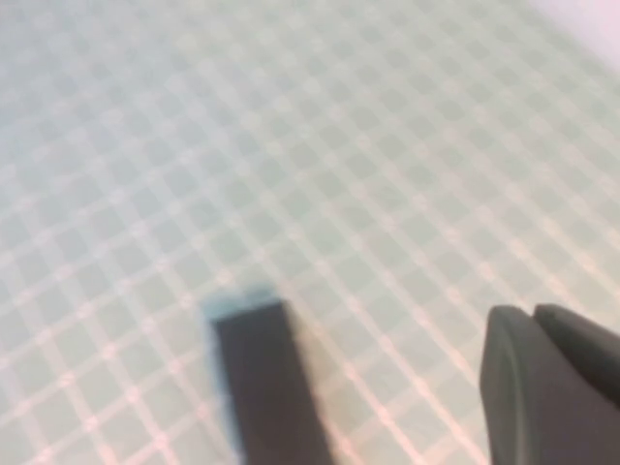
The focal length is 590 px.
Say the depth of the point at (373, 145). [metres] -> That's 0.497 metres.
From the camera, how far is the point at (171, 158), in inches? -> Approximately 19.4 inches.
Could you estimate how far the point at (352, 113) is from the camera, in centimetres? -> The depth is 51.5 centimetres.
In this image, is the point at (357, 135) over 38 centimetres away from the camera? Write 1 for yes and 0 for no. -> 1
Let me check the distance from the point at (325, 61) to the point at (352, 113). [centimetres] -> They're about 6.8 centimetres apart.
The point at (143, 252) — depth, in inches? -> Around 17.7 inches.
